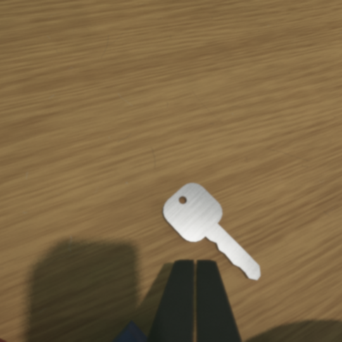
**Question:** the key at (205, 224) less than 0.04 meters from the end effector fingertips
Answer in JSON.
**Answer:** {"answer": true}

